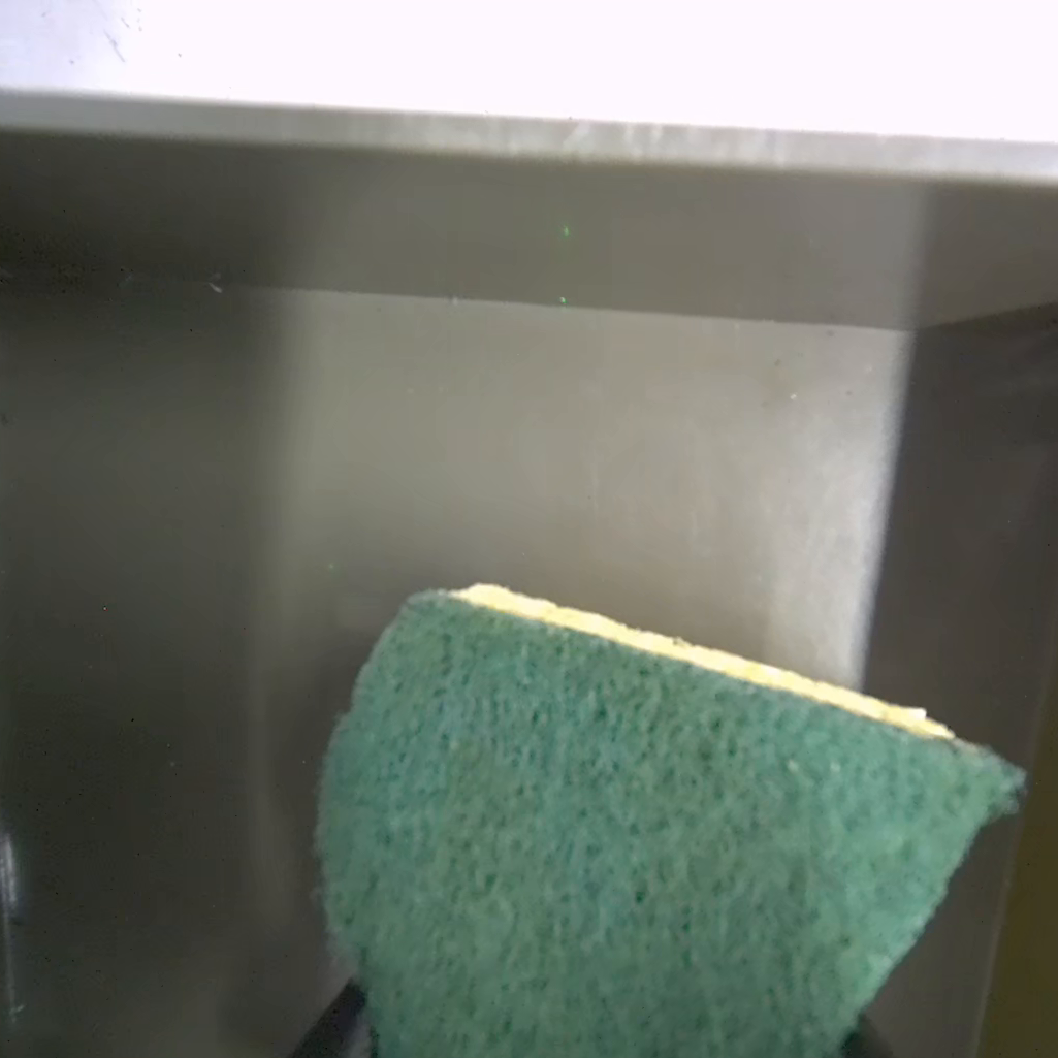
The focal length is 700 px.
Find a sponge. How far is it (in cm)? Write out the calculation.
Pixel: (643, 840)
Endpoints: (323, 877), (849, 1032)
Apparent size = √((849 - 323)² + (1032 - 877)²) = 548 px
Actual size ≈ 5.8 cm
Distance = focal length × actual size / apparent size = 700 × 5.8 / 548 = 7.4 cm
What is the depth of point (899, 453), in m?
0.108
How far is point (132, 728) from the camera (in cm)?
12.8
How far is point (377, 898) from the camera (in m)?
0.076
